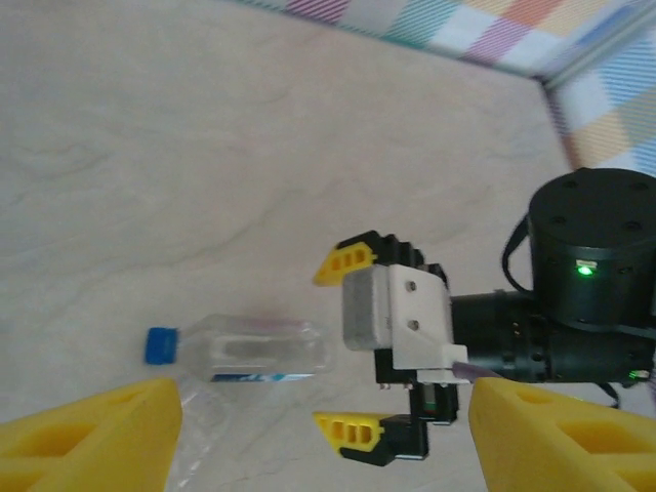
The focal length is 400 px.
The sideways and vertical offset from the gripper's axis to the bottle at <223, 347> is 9 cm to the left and 18 cm down.
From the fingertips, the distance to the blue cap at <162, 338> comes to 27 cm.
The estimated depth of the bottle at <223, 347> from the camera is 38 cm.
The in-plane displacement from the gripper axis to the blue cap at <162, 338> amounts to 13 cm to the left and 14 cm down.
